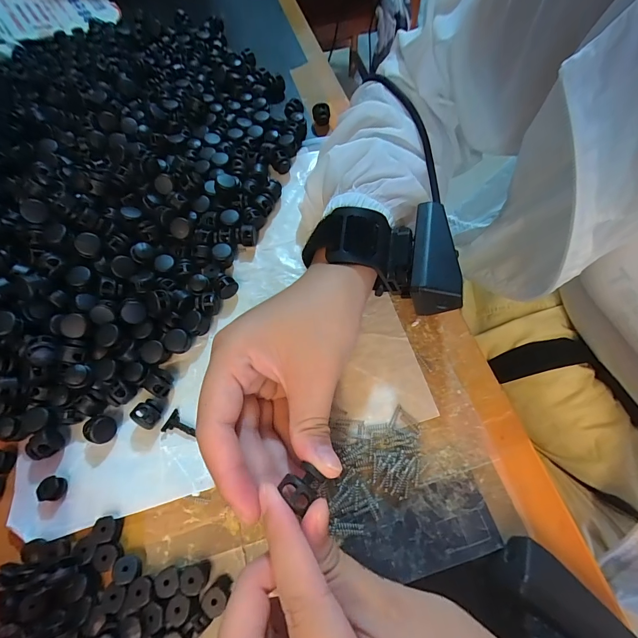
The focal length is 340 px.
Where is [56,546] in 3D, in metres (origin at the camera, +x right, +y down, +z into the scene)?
(-0.151, 0.131, 0.197)

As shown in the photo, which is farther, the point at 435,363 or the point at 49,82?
the point at 49,82

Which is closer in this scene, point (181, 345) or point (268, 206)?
point (181, 345)

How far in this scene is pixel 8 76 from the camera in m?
0.362

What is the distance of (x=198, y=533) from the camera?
0.669ft

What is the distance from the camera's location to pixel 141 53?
0.378 m

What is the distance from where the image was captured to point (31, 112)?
0.308 metres

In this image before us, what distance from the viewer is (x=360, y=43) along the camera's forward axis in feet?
4.700

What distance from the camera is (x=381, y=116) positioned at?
0.252 metres

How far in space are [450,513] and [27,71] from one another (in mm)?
567

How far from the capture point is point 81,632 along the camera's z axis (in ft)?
0.588

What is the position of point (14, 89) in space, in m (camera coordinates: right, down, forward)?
(-0.319, -0.240, 0.357)

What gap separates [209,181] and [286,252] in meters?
0.093

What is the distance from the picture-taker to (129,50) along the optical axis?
377 mm

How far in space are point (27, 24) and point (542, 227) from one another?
0.598m

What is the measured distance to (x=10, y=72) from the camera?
0.367 meters

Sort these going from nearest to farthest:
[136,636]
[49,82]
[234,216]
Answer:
[136,636] < [234,216] < [49,82]

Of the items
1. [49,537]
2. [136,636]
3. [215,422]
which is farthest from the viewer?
[49,537]

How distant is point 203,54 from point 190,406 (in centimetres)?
37.5

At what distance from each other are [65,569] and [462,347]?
0.888ft

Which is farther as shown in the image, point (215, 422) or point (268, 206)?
point (268, 206)

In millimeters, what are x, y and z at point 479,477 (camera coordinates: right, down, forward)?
(99, 97, 210)

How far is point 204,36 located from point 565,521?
538 mm
